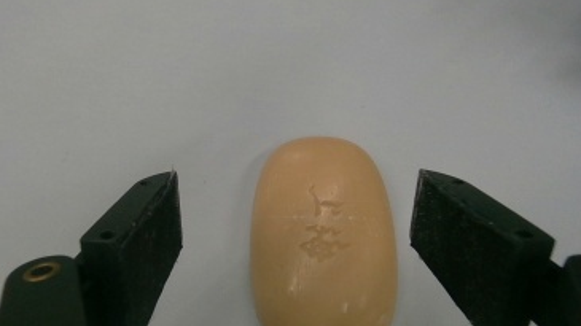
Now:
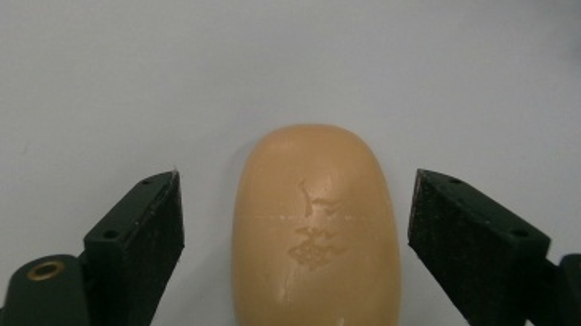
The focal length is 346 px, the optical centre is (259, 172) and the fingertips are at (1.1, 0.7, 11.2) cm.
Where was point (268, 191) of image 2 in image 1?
[282, 195]
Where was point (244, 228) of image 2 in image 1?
[261, 226]
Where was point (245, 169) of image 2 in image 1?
[261, 176]
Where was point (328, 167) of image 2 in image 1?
[335, 174]
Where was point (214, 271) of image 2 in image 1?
[233, 264]
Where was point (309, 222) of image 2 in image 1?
[318, 221]
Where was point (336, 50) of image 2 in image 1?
[342, 69]
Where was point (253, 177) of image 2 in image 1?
[269, 183]
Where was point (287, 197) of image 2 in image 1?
[298, 200]
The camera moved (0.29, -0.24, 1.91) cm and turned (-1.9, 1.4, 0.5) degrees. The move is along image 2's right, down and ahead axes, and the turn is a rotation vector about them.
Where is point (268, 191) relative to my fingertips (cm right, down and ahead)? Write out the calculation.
Match in image 1: (282, 195)
Lens distortion: small
With the camera's turn undone = (282, 195) rotated by (1.9, -1.4, -0.5) degrees = (274, 183)
Parallax in y = 183 - 191 = -8 px, too small to triangulate
Estimated depth ≈ 12.2 cm
Right of the camera = (x - centre x) * depth / focal length = (268 - 259) * 12.2 / 346 = 0.3 cm
Down from the camera = (y - centre y) * depth / focal length = (191 - 172) * 12.2 / 346 = 0.7 cm
From the fingertips = (right, down, depth) - fingertips = (0.3, 0.7, 12.2) - (1.1, 0.7, 11.2) = (-0.8, 0.0, 1.0) cm
Would the fingertips close on that exact spot? maybe
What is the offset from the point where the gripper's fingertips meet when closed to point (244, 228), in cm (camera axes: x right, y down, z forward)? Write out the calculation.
Match in image 1: (261, 226)
Lens distortion: small
With the camera's turn undone = (261, 226) rotated by (1.9, -1.4, -0.5) degrees = (253, 214)
Parallax in y = 214 - 228 = -14 px
Pixels from centre = 214 - 172 = 42 px
Depth = (focal length * move down - pixels from centre * move ahead) / parallax = (346 * (-0.24) - 42 * 1.91) / (-14) = (-83.04 - 80.22) / (-14) = -163.26 / (-14) = 11.7 cm
Right of the camera = (x - centre x) * depth / focal length = (244 - 259) * 11.7 / 346 = -0.5 cm
Down from the camera = (y - centre y) * depth / focal length = (228 - 172) * 11.7 / 346 = 1.9 cm
From the fingertips = (right, down, depth) - fingertips = (-0.5, 1.9, 11.7) - (1.1, 0.7, 11.2) = (-1.6, 1.2, 0.5) cm
Would the fingertips close on that exact spot? maybe
